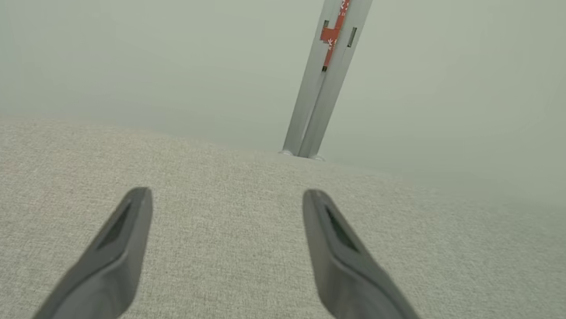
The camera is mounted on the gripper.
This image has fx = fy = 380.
Along the camera's viewing axis, the spot at pixel (212, 314) is 0.234 m out.
The image puts the spot at pixel (284, 138) at a depth of 0.811 m.
Taking depth into account, the spot at pixel (370, 50) and the spot at pixel (212, 314) are 0.632 m apart.
